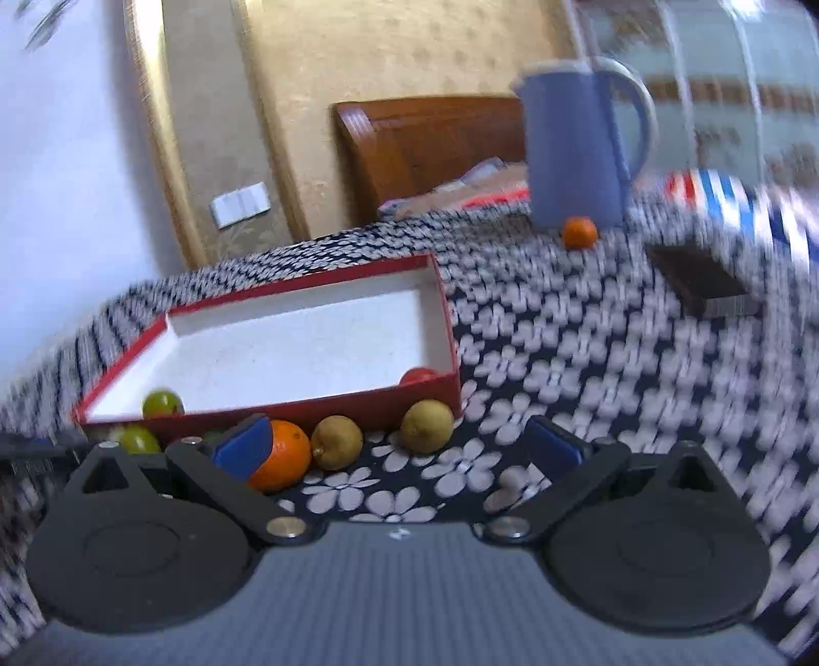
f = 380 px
### Would it be a mistake to say the yellowish fruit at (428, 424) is farther from the camera than the blue jug?
yes

### Numbering them 1 and 2 from the right in this photo, which gets number 1, the yellowish fruit at (428, 424) or the black phone?
the black phone

### Which direction, right or left, would the black phone need to go to end up on the other side of the blue jug as seen by the camera?
left

### If you need the shorter item, which of the blue jug or the yellowish fruit at (428, 424) should you not choose?
the blue jug

### If the camera moved only as far as the blue jug is away, would it still fall short of the yellowish fruit at (428, 424)?
no

### If someone looks at this photo as it is, which side, left or right, should they search for the blue jug?
right

